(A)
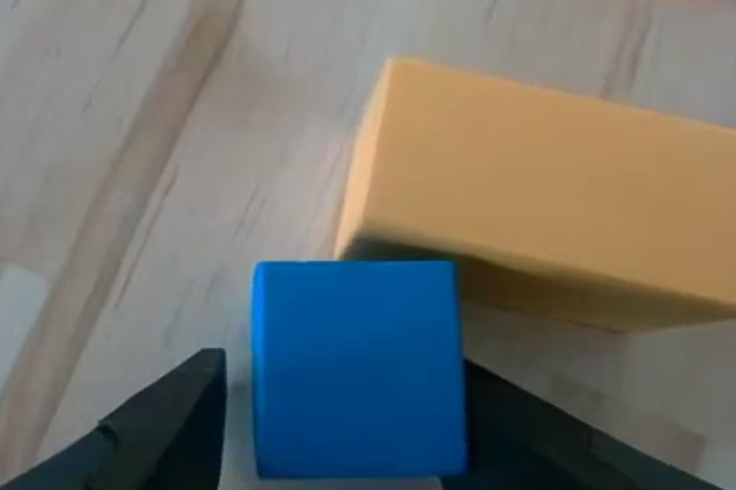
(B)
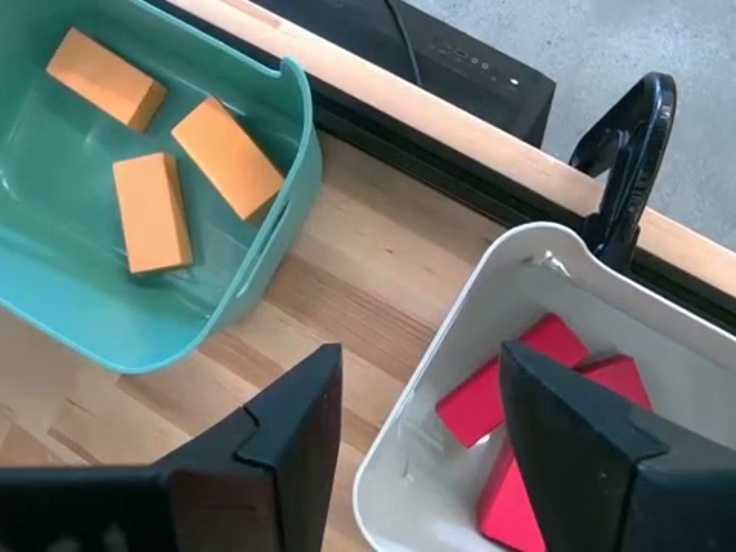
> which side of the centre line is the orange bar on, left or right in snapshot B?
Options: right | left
left
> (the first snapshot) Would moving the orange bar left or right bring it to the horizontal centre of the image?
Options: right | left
left
